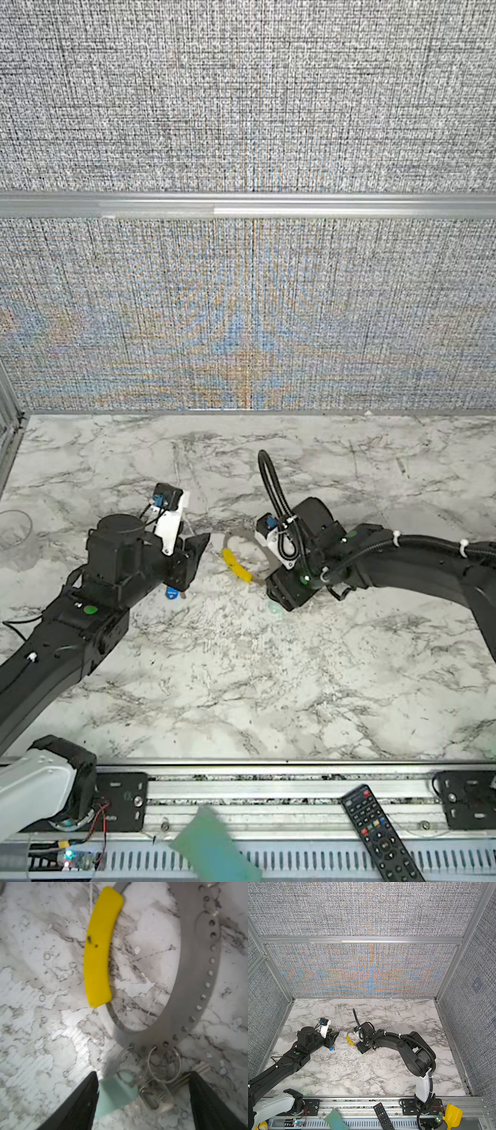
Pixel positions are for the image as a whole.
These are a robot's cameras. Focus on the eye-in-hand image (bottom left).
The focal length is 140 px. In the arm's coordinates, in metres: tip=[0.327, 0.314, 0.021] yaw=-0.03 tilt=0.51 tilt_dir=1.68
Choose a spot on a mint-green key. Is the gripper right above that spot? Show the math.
Mint-green key: at (115, 1092)
Going straight down, the gripper lands at: (143, 1074)
Gap right in the image ≈ -0.021 m
Gap up in the image ≈ -0.013 m
Image right, in the arm's axes = (cos(yaw), sin(yaw)) = (cos(-0.03), sin(-0.03)) = (1.000, -0.030)
Image up, in the arm's axes = (-sin(yaw), cos(yaw)) = (0.030, 1.000)
Move = gap right × image right + gap up × image up = -0.021 × (1.000, -0.030) + (-0.013) × (0.030, 1.000) = (-0.021, -0.012) m
Target = tip + move = (0.327, 0.314) + (-0.021, -0.012) = (0.306, 0.302) m
Length of the move = √((-0.021)² + (-0.012)²) = 0.024 m
Lined up (within 0.02 m)? 0.024 ≥ 0.02, so no
